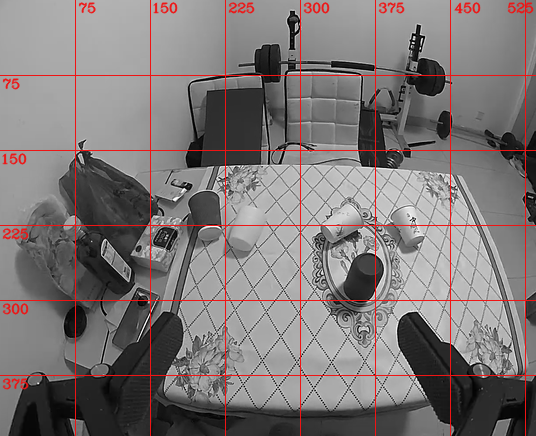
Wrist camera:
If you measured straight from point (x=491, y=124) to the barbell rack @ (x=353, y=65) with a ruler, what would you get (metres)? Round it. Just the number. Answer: 1.9
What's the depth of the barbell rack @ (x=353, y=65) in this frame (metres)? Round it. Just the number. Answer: 1.7
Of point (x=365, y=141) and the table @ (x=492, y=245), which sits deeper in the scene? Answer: point (x=365, y=141)
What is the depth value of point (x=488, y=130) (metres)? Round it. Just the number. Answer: 2.2
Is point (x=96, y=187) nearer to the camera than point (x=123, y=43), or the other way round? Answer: point (x=96, y=187)
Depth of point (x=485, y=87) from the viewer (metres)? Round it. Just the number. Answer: 1.8
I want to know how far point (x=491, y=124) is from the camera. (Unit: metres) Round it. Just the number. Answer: 2.1
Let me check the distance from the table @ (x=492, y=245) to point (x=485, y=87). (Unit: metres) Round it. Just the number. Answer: 2.5
